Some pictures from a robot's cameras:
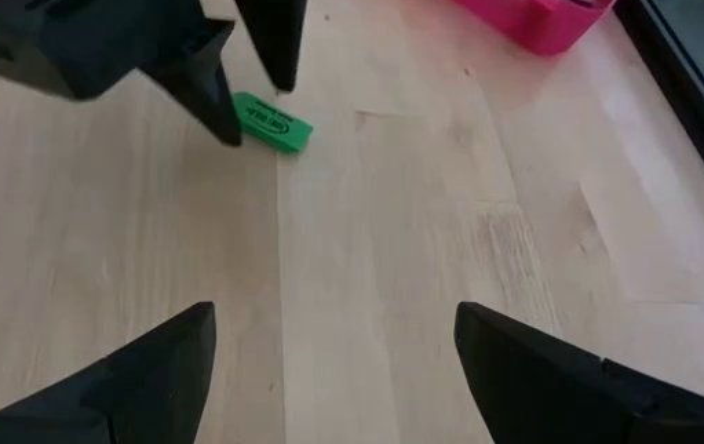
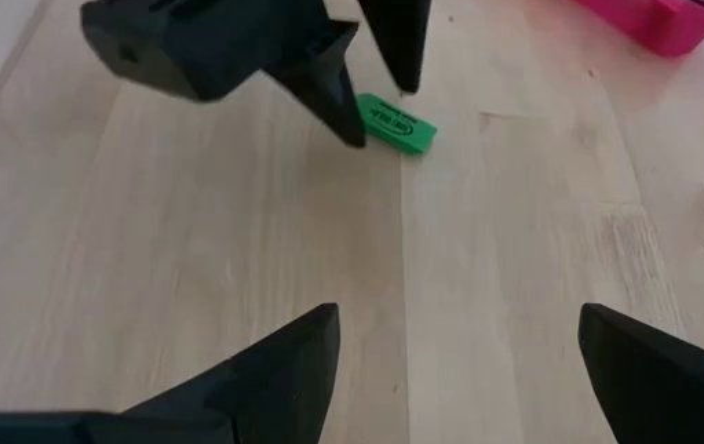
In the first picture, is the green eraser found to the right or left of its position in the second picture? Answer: Left.
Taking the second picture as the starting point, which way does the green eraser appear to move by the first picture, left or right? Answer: Left.
